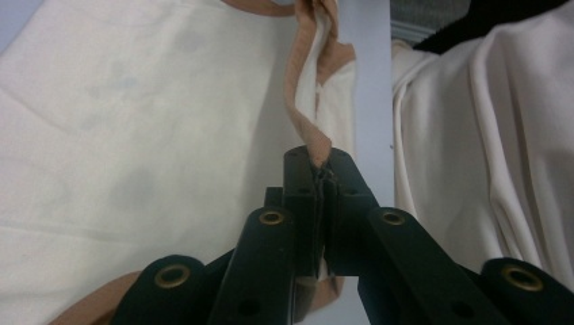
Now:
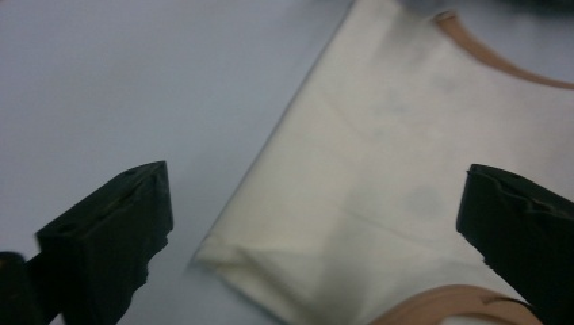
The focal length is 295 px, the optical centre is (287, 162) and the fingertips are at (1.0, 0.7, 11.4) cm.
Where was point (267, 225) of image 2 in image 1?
out of view
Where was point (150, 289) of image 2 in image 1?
out of view
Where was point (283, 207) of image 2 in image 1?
out of view
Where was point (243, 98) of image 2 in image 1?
out of view
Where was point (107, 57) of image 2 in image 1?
out of view
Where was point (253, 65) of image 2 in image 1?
out of view
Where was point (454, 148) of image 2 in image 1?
[182, 116]
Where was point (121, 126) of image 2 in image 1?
out of view
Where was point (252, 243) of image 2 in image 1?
out of view
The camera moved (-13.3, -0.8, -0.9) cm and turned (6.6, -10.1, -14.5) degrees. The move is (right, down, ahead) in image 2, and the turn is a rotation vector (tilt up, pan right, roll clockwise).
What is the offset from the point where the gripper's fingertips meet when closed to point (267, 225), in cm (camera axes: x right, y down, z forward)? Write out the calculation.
Same point in image 1: out of view, so can't triangulate
Depth ≈ 15.2 cm
Right of the camera = (x - centre x) · depth / focal length = (267 - 287) · 15.2 / 295 = -1.0 cm
Down from the camera = (y - centre y) · depth / focal length = (225 - 162) · 15.2 / 295 = 3.2 cm
From the fingertips = (right, down, depth) - fingertips = (-1.0, 3.2, 15.2) - (1.0, 0.7, 11.4) = (-2.0, 2.5, 3.8) cm
Between the fingers? no
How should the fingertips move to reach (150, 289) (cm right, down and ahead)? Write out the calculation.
Same point in image 1: out of view, so can't triangulate
Depth ≈ 13.3 cm
Right of the camera = (x - centre x) · depth / focal length = (150 - 287) · 13.3 / 295 = -6.2 cm
Down from the camera = (y - centre y) · depth / focal length = (289 - 162) · 13.3 / 295 = 5.7 cm
From the fingertips = (right, down, depth) - fingertips = (-6.2, 5.7, 13.3) - (1.0, 0.7, 11.4) = (-7.2, 5.0, 1.9) cm
Between the fingers? no
